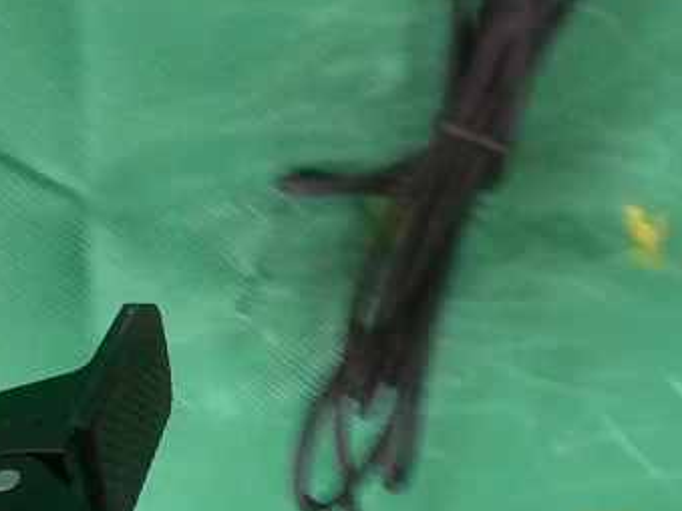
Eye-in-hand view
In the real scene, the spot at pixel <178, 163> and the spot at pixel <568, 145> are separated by 7.2 cm, point to point.
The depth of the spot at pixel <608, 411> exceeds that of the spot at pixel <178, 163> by 3.3 cm.
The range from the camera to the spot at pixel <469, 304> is 17.4 cm.
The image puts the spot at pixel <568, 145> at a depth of 16.6 cm.
